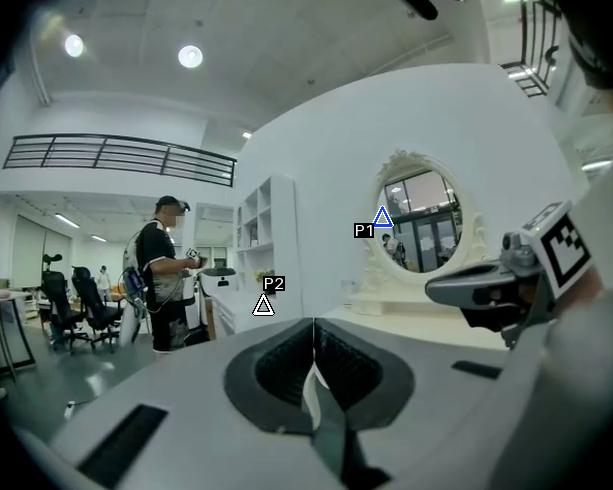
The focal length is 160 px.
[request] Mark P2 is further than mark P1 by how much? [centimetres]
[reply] roughly 34.0 centimeters
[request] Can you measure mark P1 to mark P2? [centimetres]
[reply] roughly 107.0 centimeters
